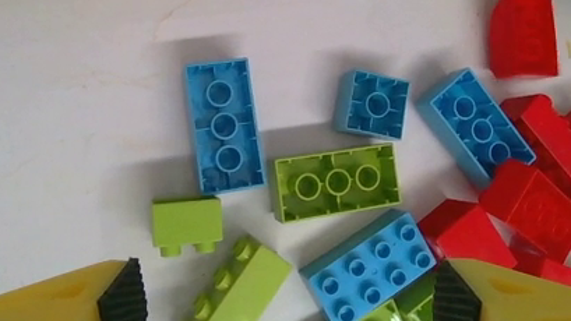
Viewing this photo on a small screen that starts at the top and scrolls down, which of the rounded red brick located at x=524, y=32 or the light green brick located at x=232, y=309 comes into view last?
the light green brick
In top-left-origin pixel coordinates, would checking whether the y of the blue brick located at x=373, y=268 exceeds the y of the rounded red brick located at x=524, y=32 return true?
yes
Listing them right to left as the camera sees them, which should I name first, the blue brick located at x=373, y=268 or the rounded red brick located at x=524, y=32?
the rounded red brick
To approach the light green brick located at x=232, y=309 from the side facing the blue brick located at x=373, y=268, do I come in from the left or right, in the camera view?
right
